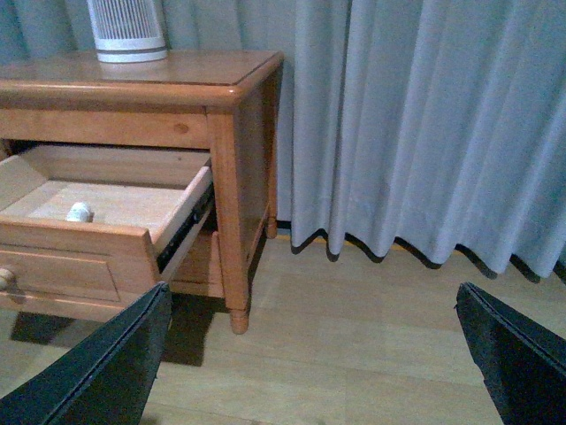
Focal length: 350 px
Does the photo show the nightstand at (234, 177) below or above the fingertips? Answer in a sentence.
The nightstand at (234, 177) appears above the fingertips in the photo.
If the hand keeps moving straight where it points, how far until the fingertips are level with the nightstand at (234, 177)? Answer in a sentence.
Looking down the gripper's axis, the fingertips are behind the nightstand at (234, 177) by 409 millimetres.
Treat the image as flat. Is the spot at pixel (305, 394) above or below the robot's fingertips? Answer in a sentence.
In the image, the spot at pixel (305, 394) is below the robot's fingertips.
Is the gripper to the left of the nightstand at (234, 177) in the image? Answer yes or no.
No
